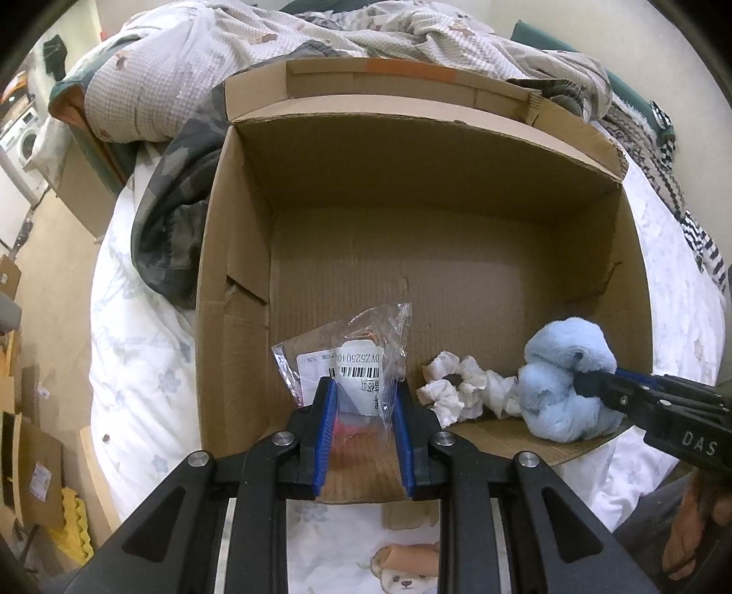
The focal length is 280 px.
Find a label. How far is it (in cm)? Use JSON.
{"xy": [359, 359], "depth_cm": 10.8}
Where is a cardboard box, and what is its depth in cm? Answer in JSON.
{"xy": [367, 182], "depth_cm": 18.5}
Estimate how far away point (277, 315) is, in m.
0.205
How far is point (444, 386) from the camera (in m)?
0.176
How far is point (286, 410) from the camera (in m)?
0.190
